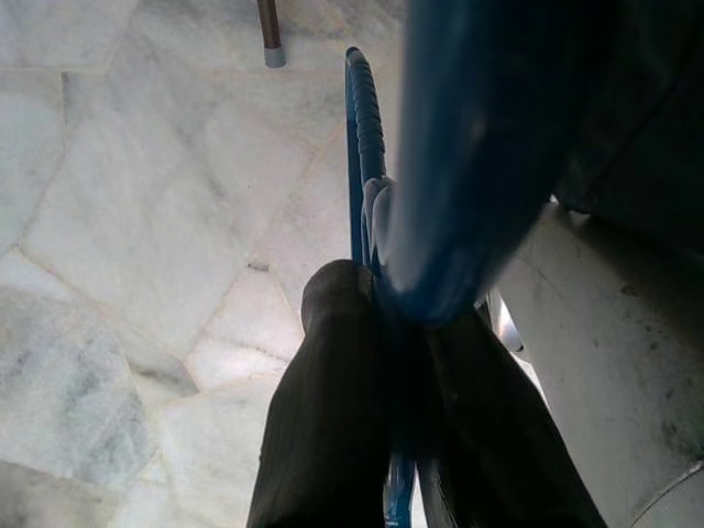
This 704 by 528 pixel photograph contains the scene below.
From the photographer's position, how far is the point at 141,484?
79.0 cm

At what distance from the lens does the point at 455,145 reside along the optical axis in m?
0.07

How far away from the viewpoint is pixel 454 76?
6.8 cm

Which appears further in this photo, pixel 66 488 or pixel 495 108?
pixel 66 488

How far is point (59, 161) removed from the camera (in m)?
0.66

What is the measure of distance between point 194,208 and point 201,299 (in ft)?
0.46

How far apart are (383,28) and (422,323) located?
567 mm

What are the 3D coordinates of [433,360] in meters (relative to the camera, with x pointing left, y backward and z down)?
(-0.012, -0.067, 0.015)

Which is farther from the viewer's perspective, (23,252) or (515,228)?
(23,252)

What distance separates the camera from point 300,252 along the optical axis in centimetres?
62.4

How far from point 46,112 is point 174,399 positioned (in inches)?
18.86

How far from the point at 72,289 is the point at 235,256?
299mm

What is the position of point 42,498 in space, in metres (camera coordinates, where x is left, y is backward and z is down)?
(0.582, -0.829, 0.443)

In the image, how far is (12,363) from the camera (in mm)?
773

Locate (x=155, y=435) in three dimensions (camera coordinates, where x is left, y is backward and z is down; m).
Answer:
(0.342, -0.762, 0.299)

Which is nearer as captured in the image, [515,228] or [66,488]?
[515,228]

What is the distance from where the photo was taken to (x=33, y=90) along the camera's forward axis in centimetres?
64.1

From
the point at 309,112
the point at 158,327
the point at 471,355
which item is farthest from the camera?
the point at 158,327

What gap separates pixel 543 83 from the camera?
6.5 cm

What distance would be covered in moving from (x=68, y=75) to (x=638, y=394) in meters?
0.76

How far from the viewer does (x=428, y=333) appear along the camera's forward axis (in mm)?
71

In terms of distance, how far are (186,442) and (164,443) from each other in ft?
0.14

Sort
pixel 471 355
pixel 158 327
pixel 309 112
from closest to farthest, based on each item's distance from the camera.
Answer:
pixel 471 355
pixel 309 112
pixel 158 327
